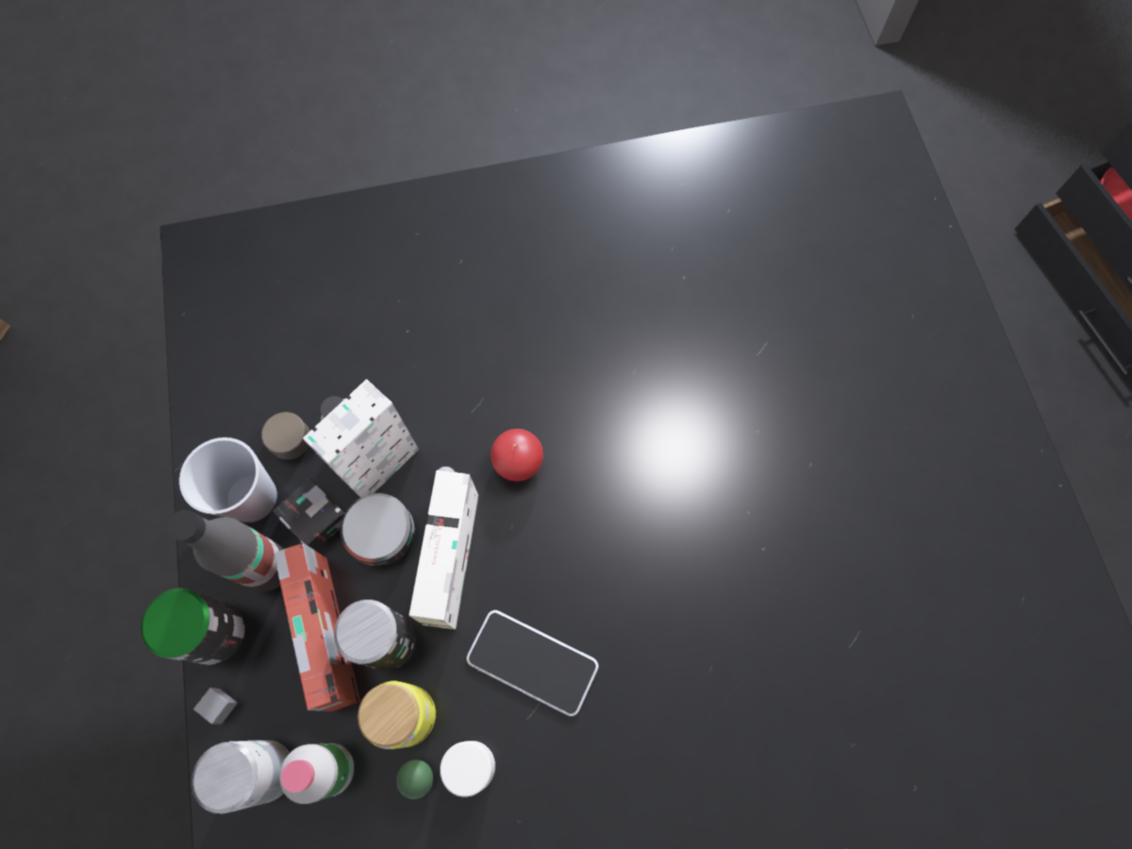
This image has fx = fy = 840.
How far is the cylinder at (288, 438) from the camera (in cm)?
108.5
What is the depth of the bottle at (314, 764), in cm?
82.5
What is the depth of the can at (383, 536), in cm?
105.3
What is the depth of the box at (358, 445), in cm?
92.8
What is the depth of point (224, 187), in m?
2.014
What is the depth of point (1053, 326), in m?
1.860
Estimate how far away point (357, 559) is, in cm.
102.1
